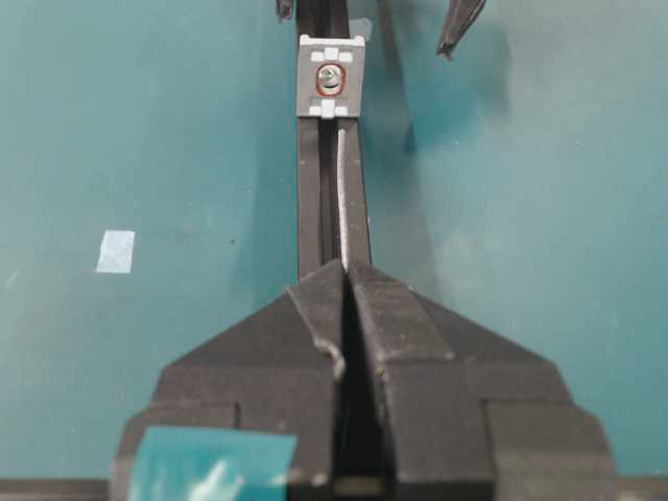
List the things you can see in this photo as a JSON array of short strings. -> ["black gripper jaws", "piece of blue-green tape on the gripper", "dark grooved rail", "grey metal piece with a screw", "thin pale cord or rod", "small pale square on the surface", "blue-green surface", "dark pointed pieces at the top edge"]
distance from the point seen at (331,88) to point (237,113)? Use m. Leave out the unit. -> 0.073
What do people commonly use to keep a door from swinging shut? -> A doorstop
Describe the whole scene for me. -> A black gripper points forward over a blue-green surface, with a dark grooved rail running up the picture ahead of it. A grey metal piece with a screw in its middle sits on the rail. A small pale square lies on the surface to the left, and dark pointed pieces poke in at the top edge.
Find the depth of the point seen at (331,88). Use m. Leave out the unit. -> 0.205
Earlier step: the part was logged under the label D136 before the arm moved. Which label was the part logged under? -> The part was logged under the label D136.
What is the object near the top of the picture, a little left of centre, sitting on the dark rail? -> A grey metal piece with a screw
